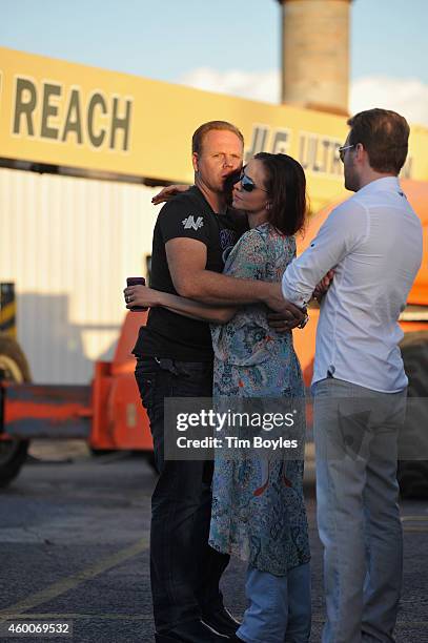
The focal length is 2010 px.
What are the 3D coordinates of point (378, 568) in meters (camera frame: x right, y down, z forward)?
(0.50, 0.76, 6.15)

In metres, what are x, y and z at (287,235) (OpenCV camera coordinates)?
(0.25, -0.29, 6.78)

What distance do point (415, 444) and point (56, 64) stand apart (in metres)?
3.90

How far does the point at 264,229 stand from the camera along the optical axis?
22.0 feet

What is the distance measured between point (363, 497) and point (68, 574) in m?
3.79

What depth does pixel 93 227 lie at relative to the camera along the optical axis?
2835 cm

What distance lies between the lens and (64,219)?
2805 cm

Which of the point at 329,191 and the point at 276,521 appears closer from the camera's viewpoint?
the point at 276,521

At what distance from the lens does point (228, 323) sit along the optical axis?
6.78 m

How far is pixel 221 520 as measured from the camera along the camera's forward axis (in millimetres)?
6512

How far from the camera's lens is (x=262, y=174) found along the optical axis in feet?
21.7

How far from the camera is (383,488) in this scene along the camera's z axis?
6159 mm

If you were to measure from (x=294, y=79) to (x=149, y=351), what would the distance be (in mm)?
24782

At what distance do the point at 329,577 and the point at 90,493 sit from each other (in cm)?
1041

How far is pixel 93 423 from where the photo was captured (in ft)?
51.1

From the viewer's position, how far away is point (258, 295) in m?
6.59

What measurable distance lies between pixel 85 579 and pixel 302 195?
3.32 metres

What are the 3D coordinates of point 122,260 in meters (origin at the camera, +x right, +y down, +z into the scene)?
(-1.31, -0.88, 28.72)

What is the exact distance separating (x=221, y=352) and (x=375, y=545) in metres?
0.96

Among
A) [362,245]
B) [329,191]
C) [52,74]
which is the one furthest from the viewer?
[329,191]

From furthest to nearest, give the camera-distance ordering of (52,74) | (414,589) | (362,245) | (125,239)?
(125,239) > (52,74) > (414,589) > (362,245)

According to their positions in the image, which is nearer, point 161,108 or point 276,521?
point 276,521

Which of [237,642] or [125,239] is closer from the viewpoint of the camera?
[237,642]
